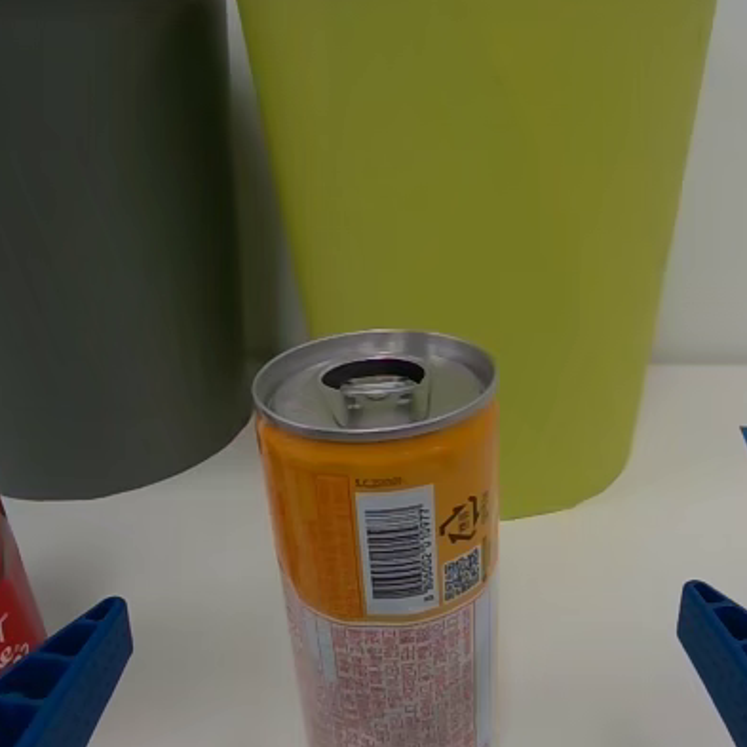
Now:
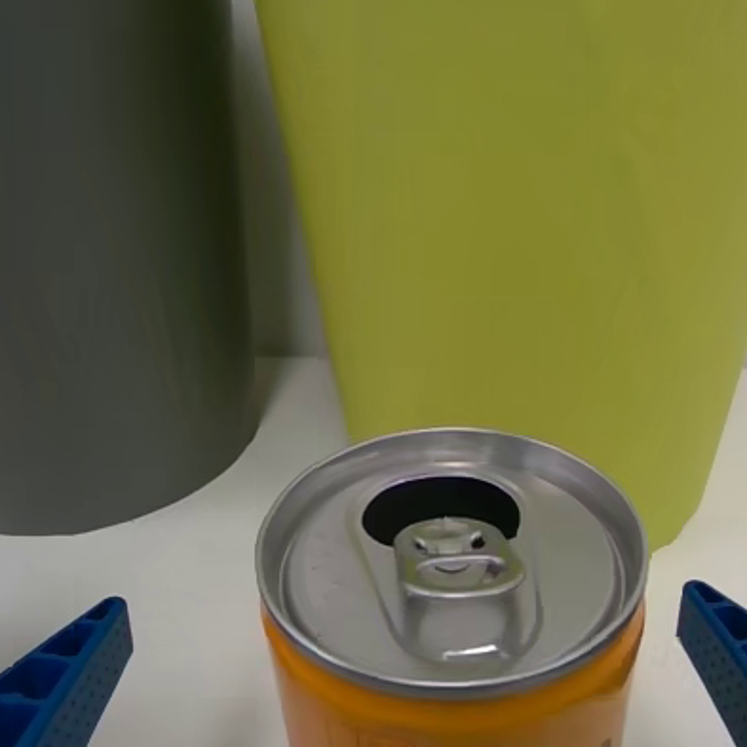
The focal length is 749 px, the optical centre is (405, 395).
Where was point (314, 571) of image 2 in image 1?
[290, 396]
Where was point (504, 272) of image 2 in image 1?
[443, 259]
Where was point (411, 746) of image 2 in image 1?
[346, 479]
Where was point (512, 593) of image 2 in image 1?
[410, 403]
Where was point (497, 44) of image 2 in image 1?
[428, 85]
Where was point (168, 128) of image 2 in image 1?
[178, 156]
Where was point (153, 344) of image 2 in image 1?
[163, 334]
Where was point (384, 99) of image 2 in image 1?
[348, 127]
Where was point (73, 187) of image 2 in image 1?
[103, 201]
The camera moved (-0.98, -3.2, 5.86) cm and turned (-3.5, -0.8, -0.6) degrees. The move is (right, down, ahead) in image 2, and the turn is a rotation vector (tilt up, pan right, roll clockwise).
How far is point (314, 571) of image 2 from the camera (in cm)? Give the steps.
Same point in image 1: (290, 396)
Lens distortion: small
Without the rotation = (290, 396) rotated by (3.5, 0.8, 0.6) degrees = (301, 349)
Parallax in y = 349 − 571 = -222 px
Pixels from centre = 349 − 395 = -46 px
Depth = (focal length × move down − pixels from centre × move ahead) ÷ parallax = (749 × (-3.2) − (-46) × 5.86) ÷ (-222) = (-2396.8 − (-269.56)) ÷ (-222) = -2127.24 ÷ (-222) = 9.6 cm
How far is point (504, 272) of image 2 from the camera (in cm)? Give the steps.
Same point in image 1: (443, 259)
Lens distortion: small
Without the rotation = (443, 259) rotated by (3.5, 0.8, 0.6) degrees = (456, 211)
Parallax in y = 211 − 272 = -61 px
Pixels from centre = 211 − 395 = -184 px
Depth = (focal length × move down − pixels from centre × move ahead) ÷ parallax = (749 × (-3.2) − (-184) × 5.86) ÷ (-61) = (-2396.8 − (-1078.24)) ÷ (-61) = -1318.56 ÷ (-61) = 21.6 cm
